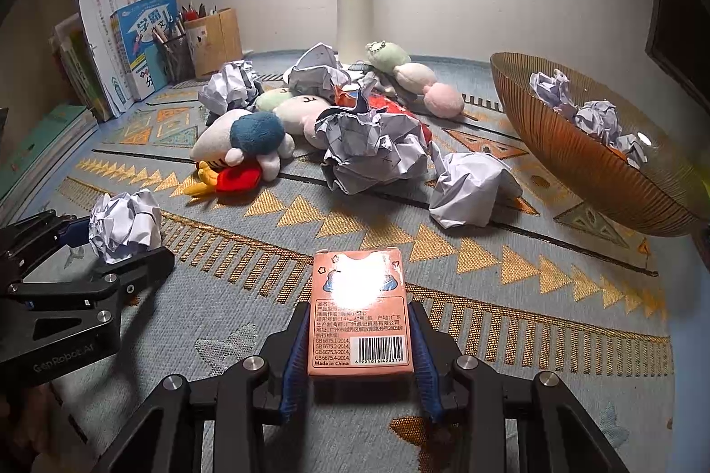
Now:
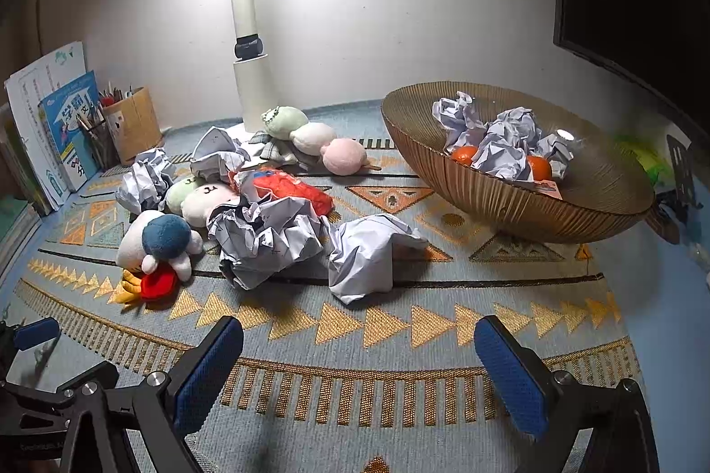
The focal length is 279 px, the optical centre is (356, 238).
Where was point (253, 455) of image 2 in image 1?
hidden
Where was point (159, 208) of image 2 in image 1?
[248, 111]
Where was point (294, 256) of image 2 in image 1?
[401, 170]
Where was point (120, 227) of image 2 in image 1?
[193, 130]
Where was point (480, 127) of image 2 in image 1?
[572, 105]
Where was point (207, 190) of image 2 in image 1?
[306, 100]
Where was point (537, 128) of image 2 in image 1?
[619, 125]
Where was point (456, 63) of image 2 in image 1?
[552, 45]
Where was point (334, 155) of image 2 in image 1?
[437, 95]
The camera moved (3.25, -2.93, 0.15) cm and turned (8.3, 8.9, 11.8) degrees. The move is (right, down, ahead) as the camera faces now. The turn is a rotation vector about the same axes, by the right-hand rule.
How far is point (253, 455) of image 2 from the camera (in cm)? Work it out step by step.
Match in image 1: hidden, so can't triangulate
Depth by eye ≈ 9.8 cm
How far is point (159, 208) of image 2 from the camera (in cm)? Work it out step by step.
Match in image 1: (248, 111)
Lens distortion: too large to triangulate
Depth by eye ≈ 21.4 cm
